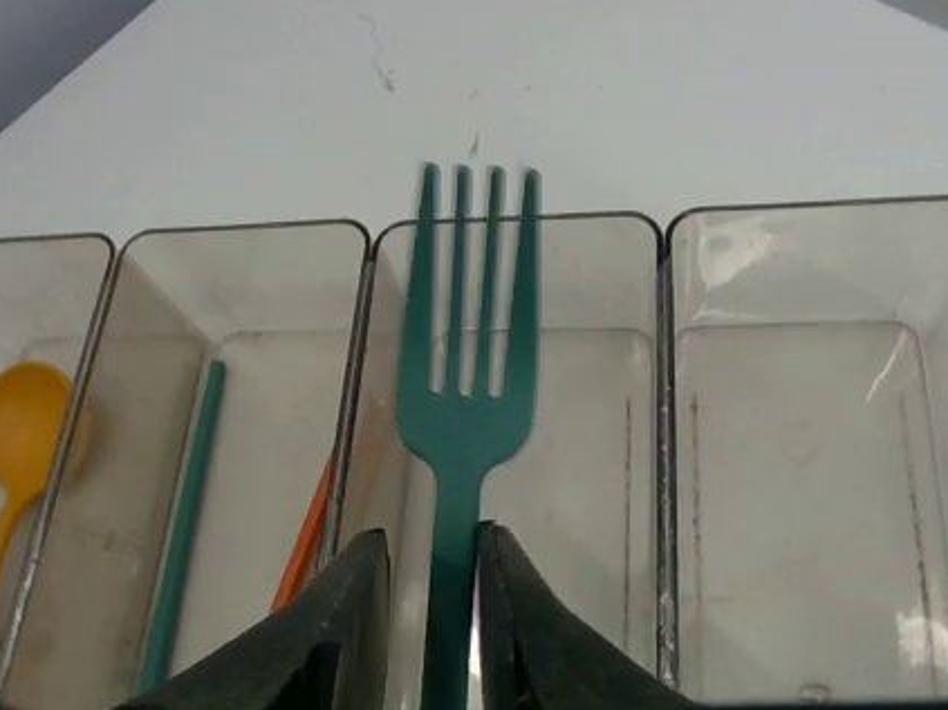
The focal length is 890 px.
The orange spoon at pixel (23,437) sits on which side of the fingers, left or right?
A: right B: left
B

The teal handle at pixel (182,525) — left of the gripper or not?
A: Yes B: No
A

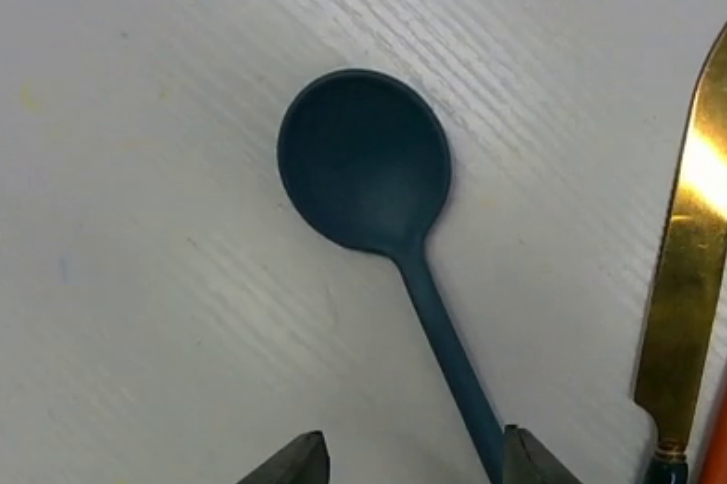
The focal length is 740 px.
The small plastic spoon at pixel (366,160) sits on which side of the fingers, left or right?
A: left B: right
A

The gold-bladed knife at pixel (700,216) — left of the gripper or not?
A: Yes B: No
B

